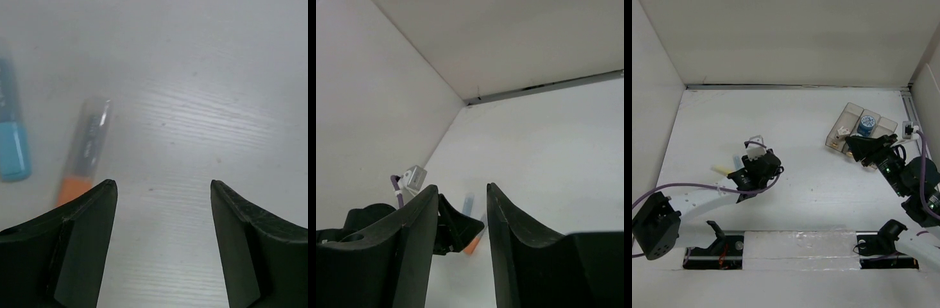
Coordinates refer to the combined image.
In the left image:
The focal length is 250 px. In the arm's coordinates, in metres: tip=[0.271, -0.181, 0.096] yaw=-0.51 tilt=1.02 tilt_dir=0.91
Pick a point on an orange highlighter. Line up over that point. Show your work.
Orange highlighter: pixel (84, 151)
Going straight down, the gripper lands at: (145, 185)
Error right in the picture ≈ -0.054 m
Error up in the picture ≈ 0.032 m
Picture right, in the arm's axes = (cos(yaw), sin(yaw)) = (cos(-0.51), sin(-0.51)) = (0.873, -0.488)
Picture up, in the arm's axes = (-sin(yaw), cos(yaw)) = (0.488, 0.873)
Move = error right × picture right + error up × picture up = -0.054 × (0.873, -0.488) + 0.032 × (0.488, 0.873) = (-0.032, 0.054) m
New position = tip + move = (0.271, -0.181) + (-0.032, 0.054) = (0.239, -0.127) m
Distance to move = √((-0.032)² + 0.054²) = 0.063 m
Lined up already (within 0.02 m)? 0.063 ≥ 0.02, so no
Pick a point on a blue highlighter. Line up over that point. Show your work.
Blue highlighter: pixel (6, 115)
Going straight down, the gripper lands at: (145, 185)
Error right in the picture ≈ -0.116 m
Error up in the picture ≈ 0.058 m
Picture right, in the arm's axes = (cos(yaw), sin(yaw)) = (cos(-0.51), sin(-0.51)) = (0.873, -0.488)
Picture up, in the arm's axes = (-sin(yaw), cos(yaw)) = (0.488, 0.873)
Move = error right × picture right + error up × picture up = -0.116 × (0.873, -0.488) + 0.058 × (0.488, 0.873) = (-0.073, 0.107) m
New position = tip + move = (0.271, -0.181) + (-0.073, 0.107) = (0.198, -0.074) m
Distance to move = √((-0.073)² + 0.107²) = 0.130 m
Lined up already (within 0.02 m)? 0.130 ≥ 0.02, so no
